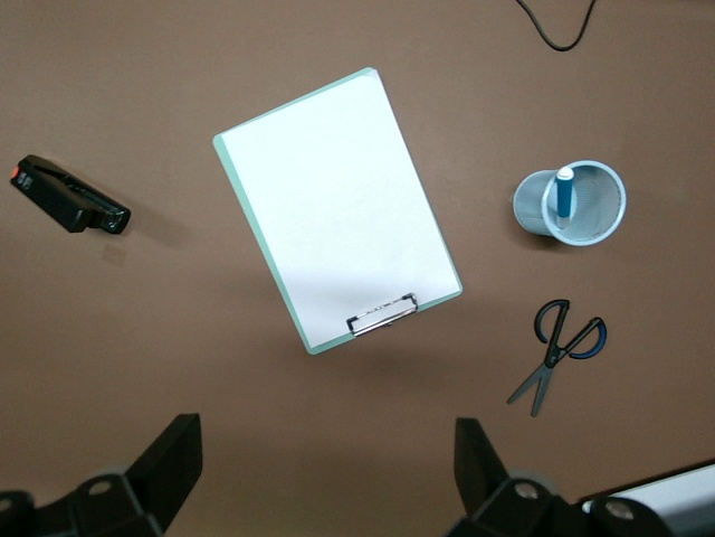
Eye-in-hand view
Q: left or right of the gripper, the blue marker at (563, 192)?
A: Right.
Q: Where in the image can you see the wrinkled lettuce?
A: I'd need a view that shows the wrinkled lettuce, and this one doesn't.
